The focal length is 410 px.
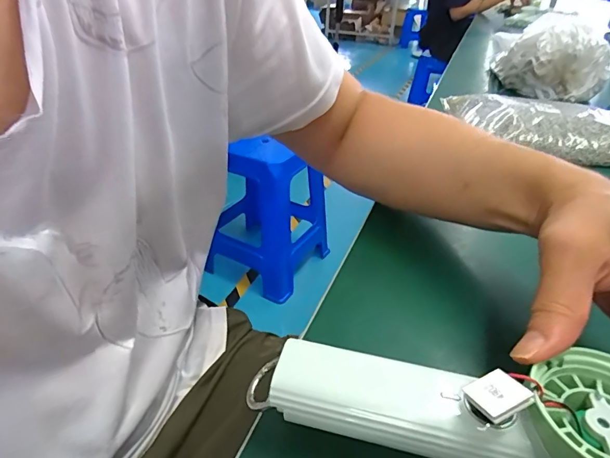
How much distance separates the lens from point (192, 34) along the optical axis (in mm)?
258

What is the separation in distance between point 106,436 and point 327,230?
1.438 metres

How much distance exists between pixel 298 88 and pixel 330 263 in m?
1.351

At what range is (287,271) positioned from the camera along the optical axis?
139.5 cm

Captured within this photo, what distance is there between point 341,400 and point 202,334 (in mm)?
275

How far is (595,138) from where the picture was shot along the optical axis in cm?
51.9

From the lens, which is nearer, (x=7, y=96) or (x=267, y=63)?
(x=7, y=96)

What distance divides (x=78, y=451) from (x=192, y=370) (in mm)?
148

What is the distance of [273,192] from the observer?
4.010 feet

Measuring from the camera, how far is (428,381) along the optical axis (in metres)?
0.195

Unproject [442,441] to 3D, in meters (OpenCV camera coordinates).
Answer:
(0.059, 0.091, 0.176)

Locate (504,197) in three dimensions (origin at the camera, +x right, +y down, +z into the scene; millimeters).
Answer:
(136, -21, 278)

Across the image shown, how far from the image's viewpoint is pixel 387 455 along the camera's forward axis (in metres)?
0.209

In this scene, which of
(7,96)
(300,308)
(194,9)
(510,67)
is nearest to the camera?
(7,96)

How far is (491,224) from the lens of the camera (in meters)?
0.298

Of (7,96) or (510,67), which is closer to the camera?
(7,96)

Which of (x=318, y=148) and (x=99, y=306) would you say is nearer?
(x=99, y=306)

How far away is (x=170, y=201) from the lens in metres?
0.302

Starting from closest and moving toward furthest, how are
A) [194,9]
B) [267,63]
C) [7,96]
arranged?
1. [7,96]
2. [194,9]
3. [267,63]

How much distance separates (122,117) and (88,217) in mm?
64

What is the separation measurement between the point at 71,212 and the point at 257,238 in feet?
3.551

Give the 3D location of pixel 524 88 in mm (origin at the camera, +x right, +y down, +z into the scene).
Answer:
(430, -274, 798)

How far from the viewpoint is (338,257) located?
1.663 m
